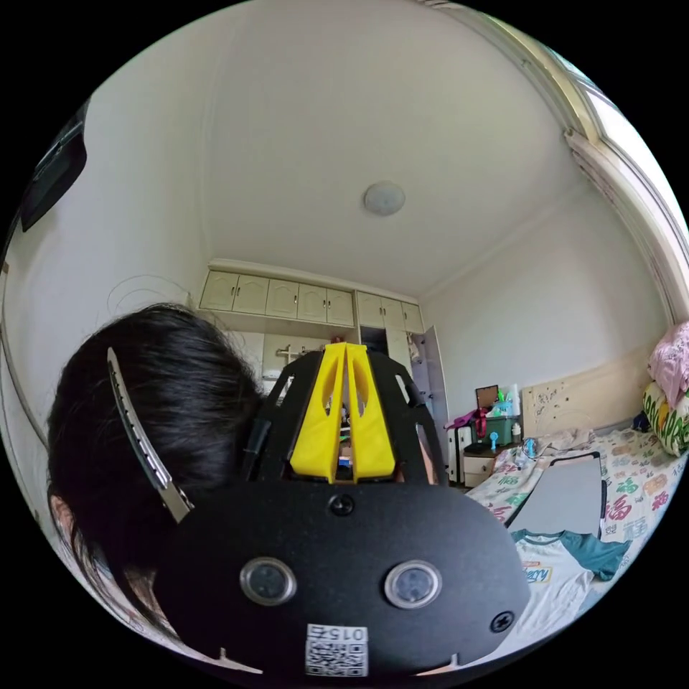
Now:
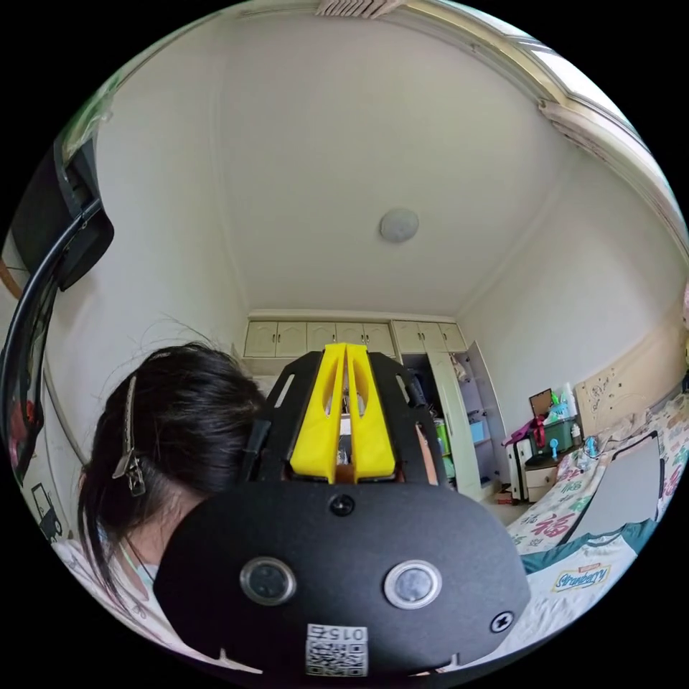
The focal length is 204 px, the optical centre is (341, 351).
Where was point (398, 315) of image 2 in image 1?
[363, 287]
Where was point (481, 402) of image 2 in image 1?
[429, 384]
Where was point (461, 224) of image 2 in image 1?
[448, 210]
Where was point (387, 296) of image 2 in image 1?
[356, 265]
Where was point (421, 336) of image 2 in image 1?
[382, 311]
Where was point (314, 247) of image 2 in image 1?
[292, 199]
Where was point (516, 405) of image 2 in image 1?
[462, 394]
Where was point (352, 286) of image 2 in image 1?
[323, 247]
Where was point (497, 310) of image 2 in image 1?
[462, 301]
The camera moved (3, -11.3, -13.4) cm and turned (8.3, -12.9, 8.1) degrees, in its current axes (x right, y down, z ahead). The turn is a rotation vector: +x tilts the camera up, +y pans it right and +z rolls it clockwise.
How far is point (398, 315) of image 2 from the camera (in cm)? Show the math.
In image 1: (363, 287)
Lens distortion: small
Corrected for the turn = (363, 287) rotated by (-8.3, 12.9, -8.1) degrees = (402, 310)
Disparity in y = 310 - 315 = -5 px, too small to triangulate
Depth by eye ~ 501.0 cm
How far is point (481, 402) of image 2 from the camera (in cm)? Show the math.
In image 1: (429, 384)
Lens distortion: too large to triangulate
Depth by eye ~ 431.0 cm
